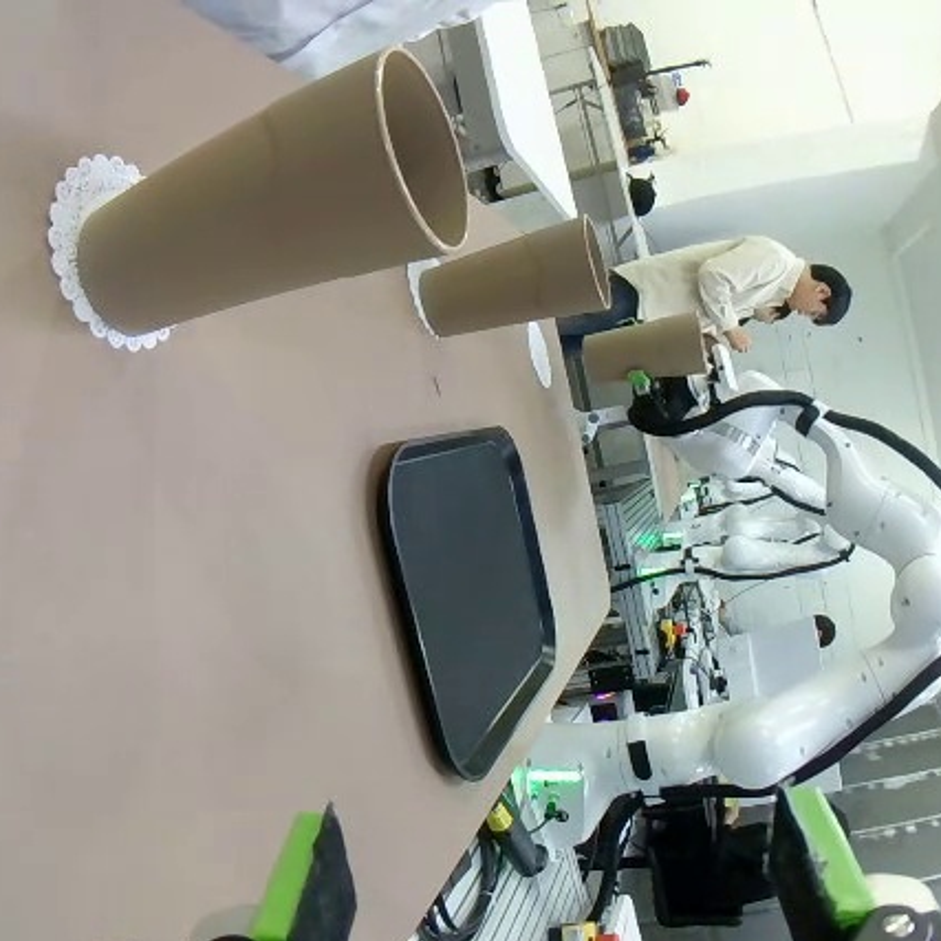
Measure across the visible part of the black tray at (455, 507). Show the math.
Real size ≈ 27.2 cm
Opposite edges: (438, 438), (504, 744)
Size in pixels = sqrt((504 - 438)^2 + (744 - 438)^2) = 313 px
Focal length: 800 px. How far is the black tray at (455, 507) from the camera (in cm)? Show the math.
Distance from the camera = focal length * real size / size in pixels = 800 * 27.2 / 313 = 69.5 cm
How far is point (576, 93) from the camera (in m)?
3.706
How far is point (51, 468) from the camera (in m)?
0.263
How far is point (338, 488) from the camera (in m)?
0.497
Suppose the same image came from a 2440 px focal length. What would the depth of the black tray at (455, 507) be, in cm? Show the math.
Distance from the camera = focal length * real size / size in pixels = 2440 * 27.2 / 313 = 212.0 cm
